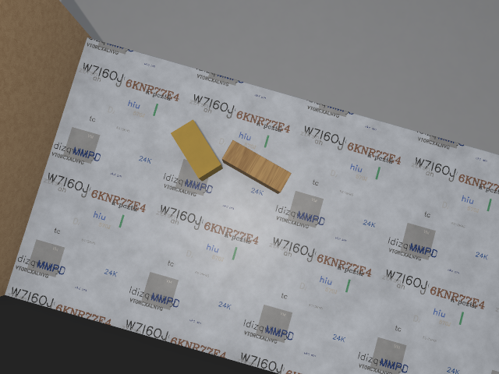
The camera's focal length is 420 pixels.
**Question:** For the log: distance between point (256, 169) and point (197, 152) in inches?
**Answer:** 6.4 inches

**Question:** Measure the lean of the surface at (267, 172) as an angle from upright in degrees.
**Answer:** 90°

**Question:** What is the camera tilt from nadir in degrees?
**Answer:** 4°

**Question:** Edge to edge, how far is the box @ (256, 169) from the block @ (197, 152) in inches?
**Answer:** 0.4 inches

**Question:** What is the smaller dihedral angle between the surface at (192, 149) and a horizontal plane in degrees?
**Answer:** 0°

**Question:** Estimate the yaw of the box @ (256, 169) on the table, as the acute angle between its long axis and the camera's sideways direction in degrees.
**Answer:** 30°

